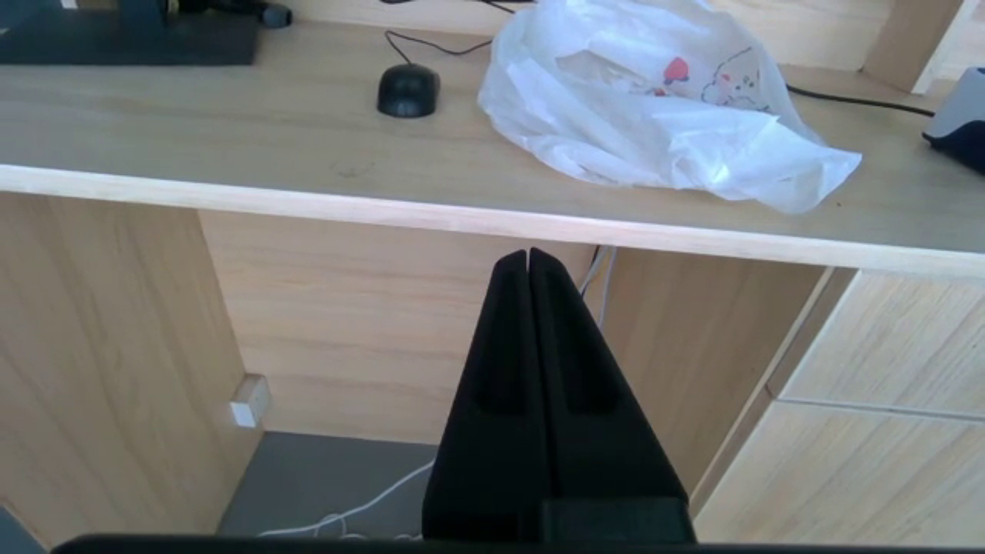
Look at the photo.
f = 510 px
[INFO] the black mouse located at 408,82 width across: 50 millimetres.
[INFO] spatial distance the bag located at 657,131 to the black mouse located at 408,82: 234 millimetres.
